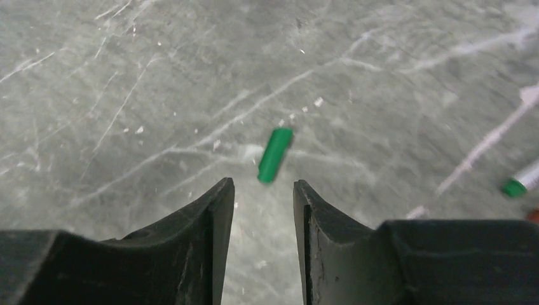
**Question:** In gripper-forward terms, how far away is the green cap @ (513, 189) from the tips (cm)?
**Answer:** 1

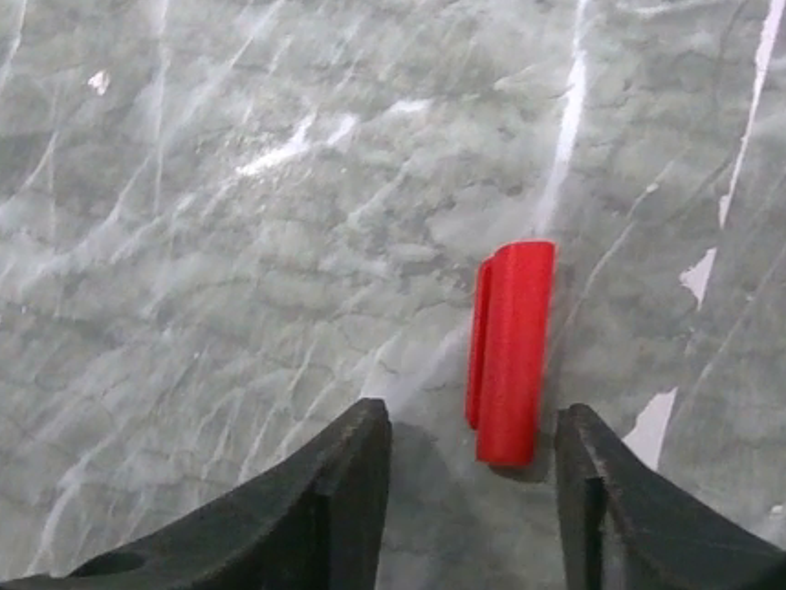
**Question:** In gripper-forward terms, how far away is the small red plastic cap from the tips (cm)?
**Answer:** 2

